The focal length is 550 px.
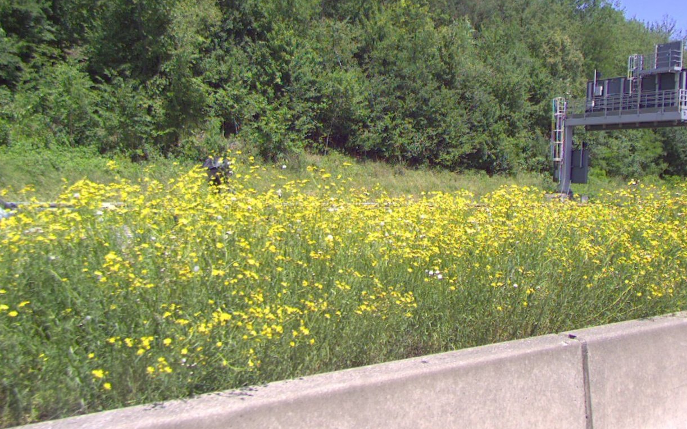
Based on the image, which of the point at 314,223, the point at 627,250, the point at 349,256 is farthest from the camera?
the point at 627,250

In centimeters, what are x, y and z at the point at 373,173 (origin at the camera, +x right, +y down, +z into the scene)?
(182, -242, 3423)

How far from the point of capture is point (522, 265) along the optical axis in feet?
9.75

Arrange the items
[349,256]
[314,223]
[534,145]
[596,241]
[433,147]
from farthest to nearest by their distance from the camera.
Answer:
1. [534,145]
2. [433,147]
3. [596,241]
4. [349,256]
5. [314,223]

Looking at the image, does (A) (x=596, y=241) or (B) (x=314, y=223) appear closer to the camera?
(B) (x=314, y=223)

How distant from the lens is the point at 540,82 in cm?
5338

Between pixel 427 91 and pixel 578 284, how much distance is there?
39.2 metres

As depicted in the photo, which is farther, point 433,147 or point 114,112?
point 433,147

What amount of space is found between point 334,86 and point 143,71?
487 inches

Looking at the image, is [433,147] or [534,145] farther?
[534,145]

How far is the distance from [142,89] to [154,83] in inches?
86.1

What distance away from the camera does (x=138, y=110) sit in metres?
28.7

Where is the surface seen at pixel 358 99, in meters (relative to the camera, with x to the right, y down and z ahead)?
(1.02, -7.95, 39.51)

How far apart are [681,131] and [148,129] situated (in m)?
58.7

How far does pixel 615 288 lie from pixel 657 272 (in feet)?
1.24

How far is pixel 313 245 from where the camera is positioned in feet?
7.83

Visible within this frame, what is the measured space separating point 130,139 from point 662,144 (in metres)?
56.7

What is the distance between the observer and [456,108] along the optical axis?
40.7m

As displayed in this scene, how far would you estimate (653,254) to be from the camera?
3.27m

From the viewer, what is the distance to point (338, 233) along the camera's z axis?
2452mm

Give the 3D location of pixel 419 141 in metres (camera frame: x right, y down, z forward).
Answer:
(5.48, -5.10, 40.43)

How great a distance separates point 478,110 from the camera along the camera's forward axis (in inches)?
1674

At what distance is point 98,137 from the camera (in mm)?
28617
